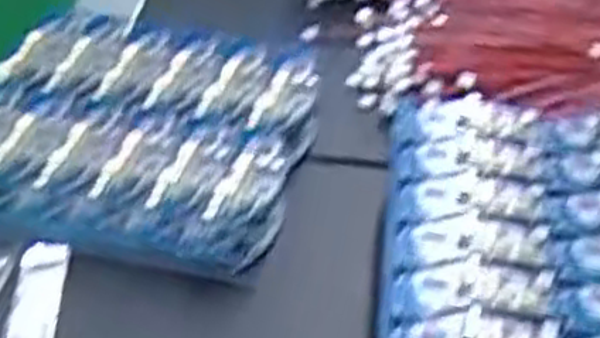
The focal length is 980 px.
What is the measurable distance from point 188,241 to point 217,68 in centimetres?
11.0

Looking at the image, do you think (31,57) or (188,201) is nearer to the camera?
(188,201)

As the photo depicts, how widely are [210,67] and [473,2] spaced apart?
189 millimetres

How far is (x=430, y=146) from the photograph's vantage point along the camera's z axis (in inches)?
17.57

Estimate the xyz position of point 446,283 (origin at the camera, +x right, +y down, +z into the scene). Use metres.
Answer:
(0.057, 0.045, 0.380)

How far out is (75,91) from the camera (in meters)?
0.491

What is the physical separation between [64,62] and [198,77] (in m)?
0.069

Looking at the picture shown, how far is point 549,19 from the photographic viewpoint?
58.3 cm

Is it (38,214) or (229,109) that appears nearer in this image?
(38,214)

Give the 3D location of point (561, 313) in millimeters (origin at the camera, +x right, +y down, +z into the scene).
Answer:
(101, 56, 373)

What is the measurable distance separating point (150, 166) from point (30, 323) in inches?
3.44

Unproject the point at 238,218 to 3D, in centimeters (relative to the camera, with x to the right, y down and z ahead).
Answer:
(-2.7, 2.2, 43.1)

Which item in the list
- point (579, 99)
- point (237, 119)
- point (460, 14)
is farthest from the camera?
point (460, 14)

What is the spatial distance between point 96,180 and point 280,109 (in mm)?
97

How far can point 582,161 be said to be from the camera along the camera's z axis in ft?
1.437

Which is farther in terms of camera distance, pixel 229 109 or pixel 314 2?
pixel 314 2

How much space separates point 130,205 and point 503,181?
0.541 ft

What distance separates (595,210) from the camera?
0.416m

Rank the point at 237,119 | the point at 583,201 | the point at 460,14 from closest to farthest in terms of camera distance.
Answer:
the point at 583,201 < the point at 237,119 < the point at 460,14

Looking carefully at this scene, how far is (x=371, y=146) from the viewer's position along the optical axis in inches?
20.16

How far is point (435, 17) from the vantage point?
1.942 feet

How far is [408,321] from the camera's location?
0.370m

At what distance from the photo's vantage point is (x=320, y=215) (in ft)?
1.607
